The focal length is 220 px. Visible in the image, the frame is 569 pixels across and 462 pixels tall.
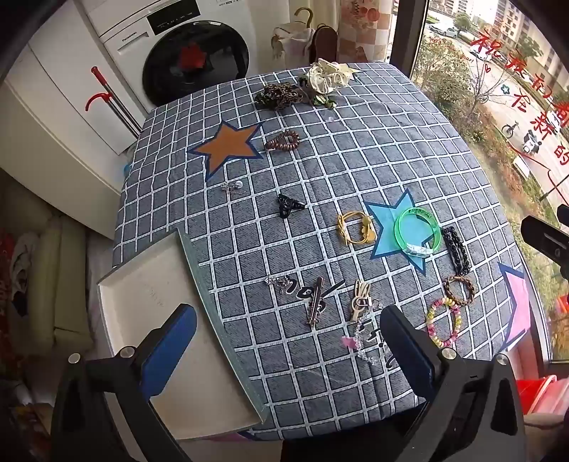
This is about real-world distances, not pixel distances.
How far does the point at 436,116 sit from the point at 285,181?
0.416 meters

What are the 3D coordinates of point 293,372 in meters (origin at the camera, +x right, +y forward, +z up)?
(0.009, 0.252, -0.170)

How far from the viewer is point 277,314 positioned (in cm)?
28.0

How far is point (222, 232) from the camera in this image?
32.7cm

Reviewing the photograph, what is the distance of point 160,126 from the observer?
1.484 ft

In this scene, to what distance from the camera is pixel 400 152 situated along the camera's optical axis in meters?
0.346

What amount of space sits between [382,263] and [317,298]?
104 millimetres

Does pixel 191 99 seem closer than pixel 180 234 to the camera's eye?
No

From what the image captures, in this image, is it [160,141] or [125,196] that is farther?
[160,141]

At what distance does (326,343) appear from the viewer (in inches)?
10.27

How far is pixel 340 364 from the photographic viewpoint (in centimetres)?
25.0

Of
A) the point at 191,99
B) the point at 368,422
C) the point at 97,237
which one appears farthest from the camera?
the point at 97,237

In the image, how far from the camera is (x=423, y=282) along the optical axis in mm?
269

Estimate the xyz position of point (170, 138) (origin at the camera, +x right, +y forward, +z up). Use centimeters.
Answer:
(-27.5, 42.3, 24.7)

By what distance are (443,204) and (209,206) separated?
400mm

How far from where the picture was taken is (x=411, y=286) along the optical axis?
0.271 m

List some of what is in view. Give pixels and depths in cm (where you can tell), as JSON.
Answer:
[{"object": "white tray", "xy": [142, 302], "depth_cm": 29.9}, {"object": "clear bead bracelet", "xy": [366, 341]}, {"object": "checked tabletop", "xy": [356, 149], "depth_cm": 35.4}]

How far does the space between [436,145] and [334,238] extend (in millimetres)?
315
